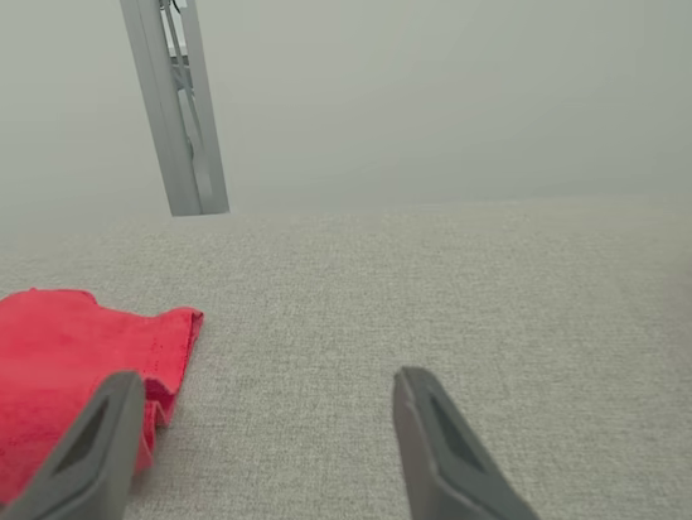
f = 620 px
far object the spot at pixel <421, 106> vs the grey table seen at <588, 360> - the spot at pixel <421, 106>
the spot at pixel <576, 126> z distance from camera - 67.2 cm
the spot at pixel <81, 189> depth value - 72.6 cm
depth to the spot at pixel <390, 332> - 27.9 cm
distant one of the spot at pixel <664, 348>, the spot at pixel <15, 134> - the spot at pixel <15, 134>
